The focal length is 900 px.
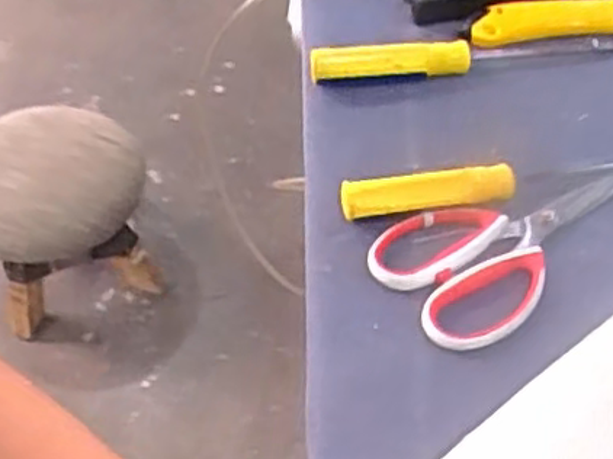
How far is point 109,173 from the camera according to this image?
146.9 cm

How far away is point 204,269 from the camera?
1596mm

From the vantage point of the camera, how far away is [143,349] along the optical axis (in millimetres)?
1525

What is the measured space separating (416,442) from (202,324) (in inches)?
43.25

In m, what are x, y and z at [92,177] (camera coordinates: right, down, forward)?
(-0.341, -0.082, 1.465)

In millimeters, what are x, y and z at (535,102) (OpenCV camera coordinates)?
(167, -93, 648)

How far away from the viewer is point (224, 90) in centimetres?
186.2

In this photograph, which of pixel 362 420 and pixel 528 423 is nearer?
pixel 528 423

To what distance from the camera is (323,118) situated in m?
0.660

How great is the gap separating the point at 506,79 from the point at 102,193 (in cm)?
90.9

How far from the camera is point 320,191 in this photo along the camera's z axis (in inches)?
24.30

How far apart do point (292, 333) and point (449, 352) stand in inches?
37.55

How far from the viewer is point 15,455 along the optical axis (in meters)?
0.339

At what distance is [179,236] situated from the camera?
1683mm

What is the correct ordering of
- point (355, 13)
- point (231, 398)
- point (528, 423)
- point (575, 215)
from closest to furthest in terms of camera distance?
point (528, 423) → point (575, 215) → point (355, 13) → point (231, 398)

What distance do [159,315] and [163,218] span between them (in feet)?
0.824

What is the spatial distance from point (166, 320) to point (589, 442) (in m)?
1.161

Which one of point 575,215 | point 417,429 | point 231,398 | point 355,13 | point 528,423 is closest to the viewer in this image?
point 528,423

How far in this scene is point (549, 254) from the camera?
1.876 ft

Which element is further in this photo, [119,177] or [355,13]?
[119,177]

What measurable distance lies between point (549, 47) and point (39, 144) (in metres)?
1.017

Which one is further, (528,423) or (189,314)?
(189,314)

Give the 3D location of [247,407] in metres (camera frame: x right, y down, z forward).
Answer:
(-0.093, 0.284, 1.434)
